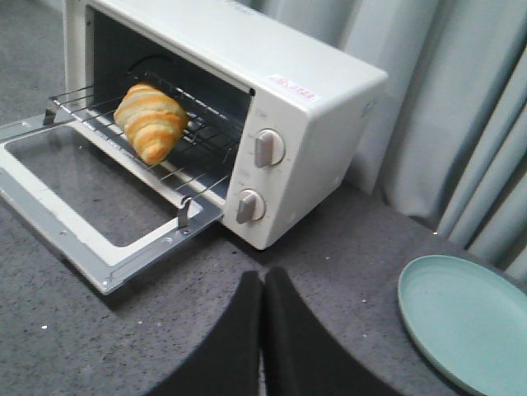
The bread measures 83 mm across.
